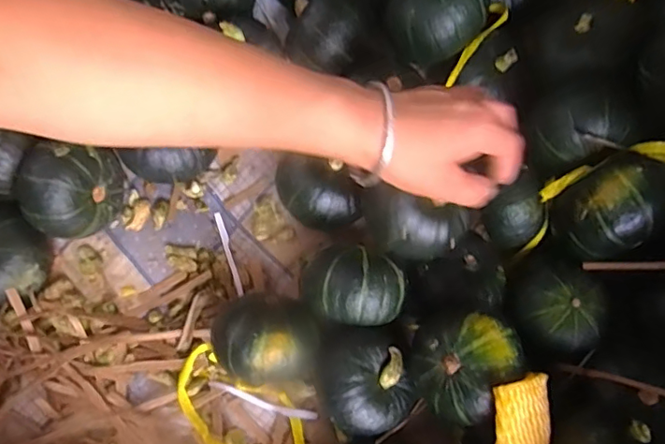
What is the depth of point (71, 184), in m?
0.440
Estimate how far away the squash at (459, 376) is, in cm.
41.1
